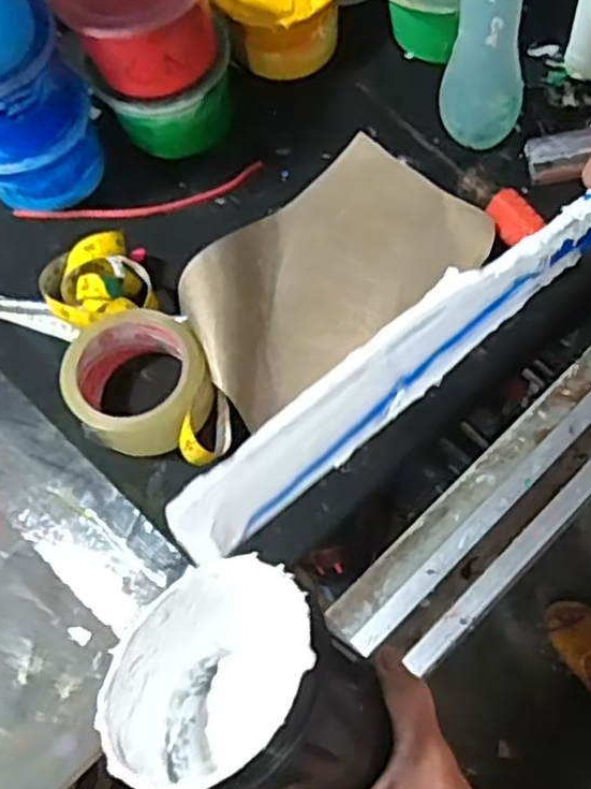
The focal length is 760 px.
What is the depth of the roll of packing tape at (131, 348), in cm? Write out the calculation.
Edges: (59, 383), (213, 384)
Actual size ≈ 11.3 cm
Size in the image = √((213 - 59)² + (384 - 383)²) = 154 px
Distance = focal length · actual size / size in the image = 760 · 11.3 / 154 = 55.8 cm
